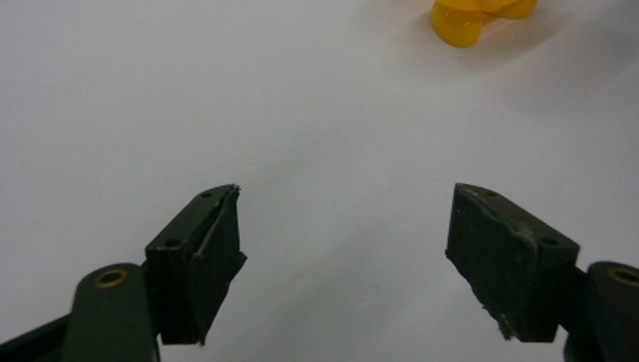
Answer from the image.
I'd like to know which is nearer the camera: the dish near (481,14) or point (526,279). point (526,279)
From the camera, how far is point (225,53)? Round it. 0.25 m
How far is point (561,100) from where the picture was taken? Round it. 0.22 m
Which is at less depth: point (339,20) or point (86,196)? point (86,196)
If you stretched a string from point (526,279) straight to the dish near (481,14), how long would it be? Round it. 0.21 m
Could you check which is nearer to the camera, point (591,284) or point (284,70)? point (591,284)
How far apart, point to point, are point (86,196) and point (591,284)? Round it. 0.23 m
